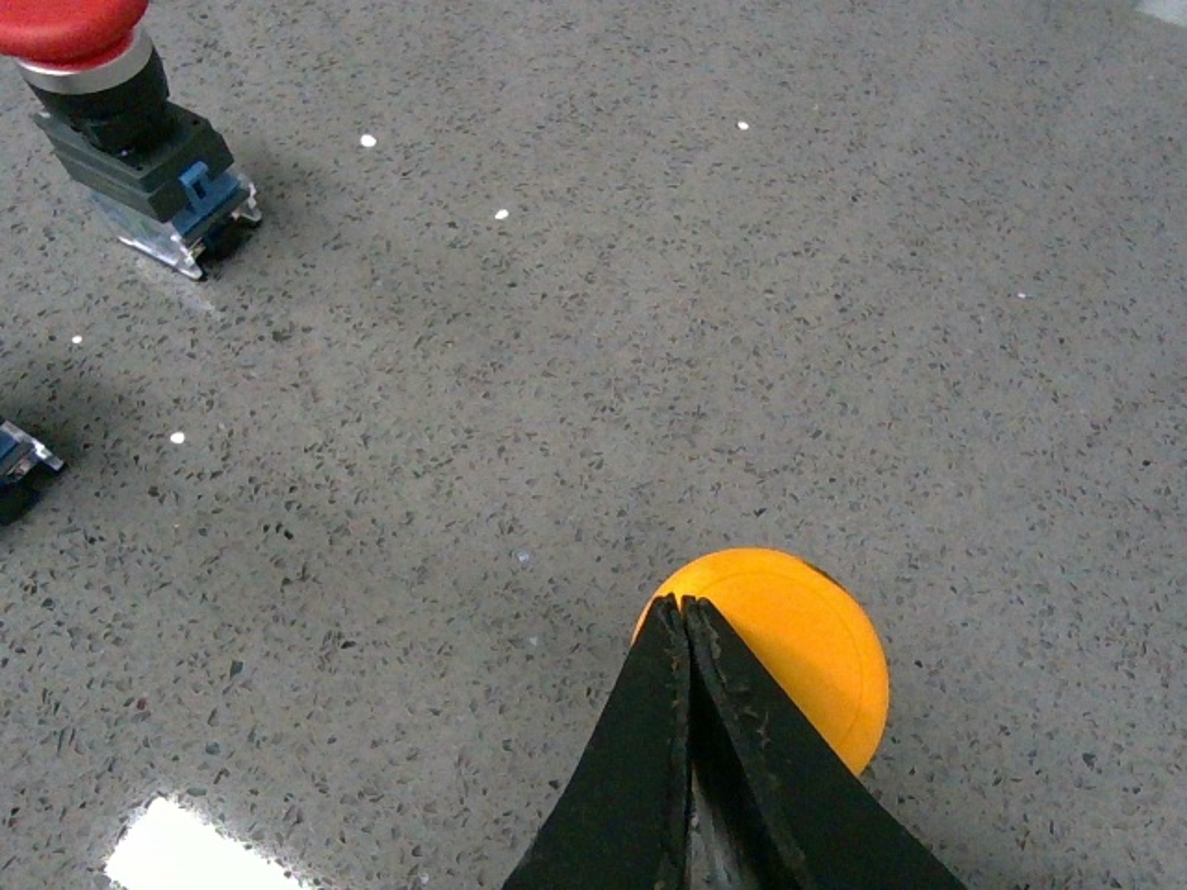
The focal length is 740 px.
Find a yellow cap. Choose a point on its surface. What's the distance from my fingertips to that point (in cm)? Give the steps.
Where the fingertips would meet: pixel (652, 619), depth ≈ 10.0 cm
Yellow cap: pixel (798, 651), depth ≈ 10.6 cm
Ahead = object depth − fingertip depth = 10.6 − 10.0 = 0.6 cm
Right of the fingertips ≈ 2.1 cm
Down from the fingertips ≈ 0.6 cm
Straight-line distance = √(ahead² + right² + down²) = √(0.6² + 2.1² + 0.6²) = 2.3 cm
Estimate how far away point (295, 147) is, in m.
0.250
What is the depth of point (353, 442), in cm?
20.2
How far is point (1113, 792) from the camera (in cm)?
17.6
